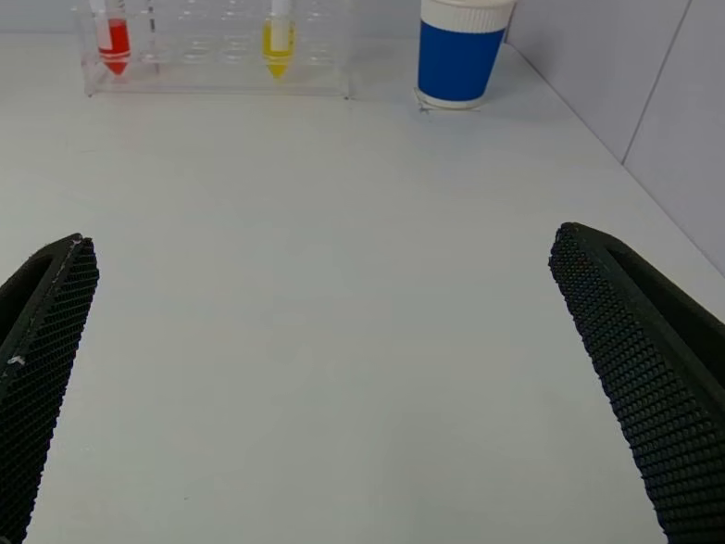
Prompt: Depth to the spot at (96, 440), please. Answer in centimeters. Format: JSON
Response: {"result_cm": 24}

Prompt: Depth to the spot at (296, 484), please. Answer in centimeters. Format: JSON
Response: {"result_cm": 23}

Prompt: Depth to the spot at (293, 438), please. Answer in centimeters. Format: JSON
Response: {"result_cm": 25}

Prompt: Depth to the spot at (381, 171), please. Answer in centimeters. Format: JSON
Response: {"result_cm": 44}

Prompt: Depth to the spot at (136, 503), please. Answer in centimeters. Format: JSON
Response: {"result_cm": 22}

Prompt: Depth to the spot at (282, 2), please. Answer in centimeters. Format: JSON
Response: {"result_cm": 49}

